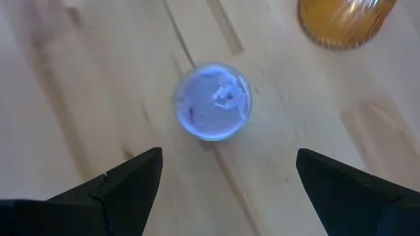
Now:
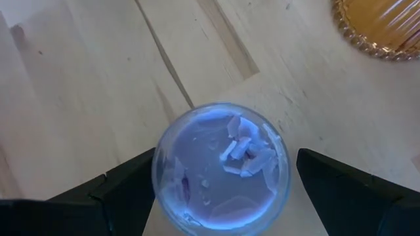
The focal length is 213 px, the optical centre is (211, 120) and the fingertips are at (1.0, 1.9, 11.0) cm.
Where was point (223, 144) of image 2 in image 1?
[214, 89]
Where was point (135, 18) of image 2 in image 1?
[160, 8]
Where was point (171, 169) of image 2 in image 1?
[182, 102]
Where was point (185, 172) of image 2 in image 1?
[191, 106]
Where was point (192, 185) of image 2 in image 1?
[195, 113]
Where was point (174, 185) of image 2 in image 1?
[184, 112]
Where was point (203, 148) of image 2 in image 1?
[202, 91]
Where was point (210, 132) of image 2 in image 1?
[207, 81]
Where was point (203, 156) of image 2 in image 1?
[202, 96]
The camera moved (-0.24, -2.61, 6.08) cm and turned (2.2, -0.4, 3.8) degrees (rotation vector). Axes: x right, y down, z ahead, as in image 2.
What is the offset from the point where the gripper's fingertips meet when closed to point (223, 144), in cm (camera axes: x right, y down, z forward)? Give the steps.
Match in image 1: (214, 89)
Lens distortion: small
Without the rotation = (214, 89) rotated by (-2.2, 0.4, -3.8) degrees = (214, 97)
Shift in y = 97 - 144 = -47 px
Pixels from centre = 97 - 120 = -23 px
Depth = (focal length * move down - pixels from centre * move ahead) / shift = (213 * (-2.61) - (-23) * 6.08) / (-47) = (-555.93 - (-139.84)) / (-47) = -416.09 / (-47) = 8.9 cm
Right of the camera = (x - centre x) * depth / focal length = (223 - 211) * 8.9 / 213 = 0.5 cm
Down from the camera = (y - centre y) * depth / focal length = (144 - 120) * 8.9 / 213 = 1.0 cm
From the fingertips = (right, down, depth) - fingertips = (0.5, 1.0, 8.9) - (1.0, 1.9, 11.0) = (-0.5, -0.9, -2.1) cm
Between the fingers? maybe
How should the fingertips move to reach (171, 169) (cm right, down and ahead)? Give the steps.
Match in image 1: (182, 102)
Lens distortion: small
Without the rotation = (182, 102) rotated by (-2.2, 0.4, -3.8) degrees = (183, 112)
Shift in y = 112 - 169 = -57 px
Pixels from centre = 112 - 120 = -8 px
Depth = (focal length * move down - pixels from centre * move ahead) / shift = (213 * (-2.61) - (-8) * 6.08) / (-57) = (-555.93 - (-48.64)) / (-57) = -507.29 / (-57) = 8.9 cm
Right of the camera = (x - centre x) * depth / focal length = (171 - 211) * 8.9 / 213 = -1.7 cm
Down from the camera = (y - centre y) * depth / focal length = (169 - 120) * 8.9 / 213 = 2.0 cm
From the fingertips = (right, down, depth) - fingertips = (-1.7, 2.0, 8.9) - (1.0, 1.9, 11.0) = (-2.7, 0.1, -2.1) cm
Between the fingers? maybe
